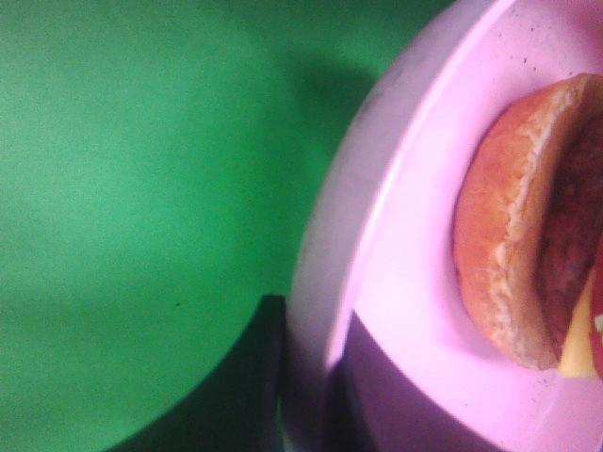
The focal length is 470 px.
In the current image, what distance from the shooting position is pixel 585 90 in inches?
5.34

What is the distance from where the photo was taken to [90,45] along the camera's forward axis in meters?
0.158

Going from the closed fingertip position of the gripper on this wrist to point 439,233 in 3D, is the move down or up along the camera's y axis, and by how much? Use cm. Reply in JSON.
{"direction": "up", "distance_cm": 2.4}

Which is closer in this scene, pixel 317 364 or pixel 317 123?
pixel 317 364

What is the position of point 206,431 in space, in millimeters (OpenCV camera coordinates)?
(-12, 29, 61)

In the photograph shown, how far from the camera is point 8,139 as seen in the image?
149 mm

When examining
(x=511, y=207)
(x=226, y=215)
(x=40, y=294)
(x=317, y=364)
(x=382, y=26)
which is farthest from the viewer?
(x=382, y=26)

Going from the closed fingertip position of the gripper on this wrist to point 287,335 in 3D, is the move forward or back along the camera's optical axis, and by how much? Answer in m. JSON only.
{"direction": "back", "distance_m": 0.024}

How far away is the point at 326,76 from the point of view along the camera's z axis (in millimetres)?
230

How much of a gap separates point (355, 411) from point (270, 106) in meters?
0.159

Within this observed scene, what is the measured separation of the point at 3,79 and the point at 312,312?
0.402 feet

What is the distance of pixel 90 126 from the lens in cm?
16.4

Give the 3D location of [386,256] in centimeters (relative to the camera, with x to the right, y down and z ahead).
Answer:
(2.3, 1.3, 12.9)

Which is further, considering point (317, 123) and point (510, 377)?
point (317, 123)

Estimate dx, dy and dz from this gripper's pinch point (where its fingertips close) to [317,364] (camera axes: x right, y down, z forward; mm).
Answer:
(3, -3, -34)

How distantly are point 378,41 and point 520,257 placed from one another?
153mm

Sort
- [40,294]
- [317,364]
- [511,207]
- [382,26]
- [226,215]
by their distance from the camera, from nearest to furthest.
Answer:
[317,364] → [511,207] → [40,294] → [226,215] → [382,26]

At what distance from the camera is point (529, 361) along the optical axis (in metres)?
0.142

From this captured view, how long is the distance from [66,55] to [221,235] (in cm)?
9.3

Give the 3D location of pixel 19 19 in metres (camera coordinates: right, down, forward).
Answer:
(-0.086, -0.058, 0.144)

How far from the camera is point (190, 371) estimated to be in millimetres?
215

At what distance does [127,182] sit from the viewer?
176 mm

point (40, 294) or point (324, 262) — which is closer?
point (324, 262)

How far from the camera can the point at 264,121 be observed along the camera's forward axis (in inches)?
8.37

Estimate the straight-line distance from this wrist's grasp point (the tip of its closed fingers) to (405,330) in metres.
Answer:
0.035

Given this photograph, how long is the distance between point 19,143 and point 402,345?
0.440 ft

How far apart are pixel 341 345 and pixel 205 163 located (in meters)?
0.124
